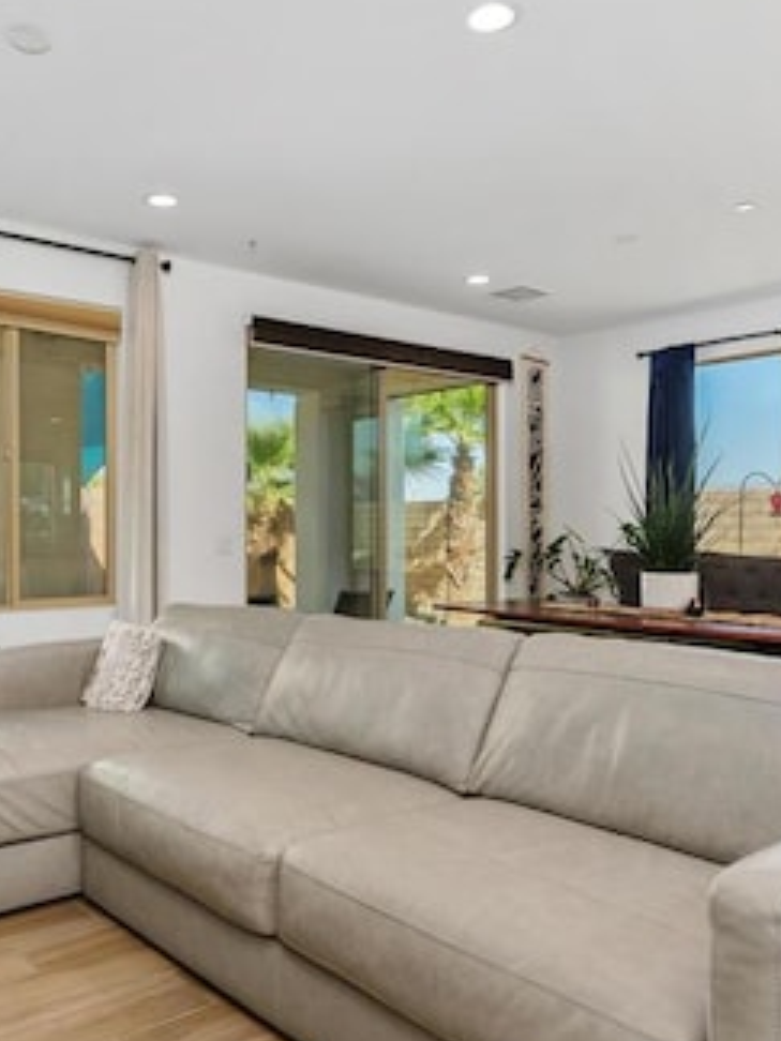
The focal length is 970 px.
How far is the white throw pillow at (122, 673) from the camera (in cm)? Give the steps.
Edges: (138, 622), (111, 712)
Physical span: about 35.5 cm
Span in the image = sqrt((138 - 111)^2 + (712 - 622)^2) = 94 px
Depth = focal length * physical span / span in the image = 970 * 35.5 / 94 = 366.3 cm
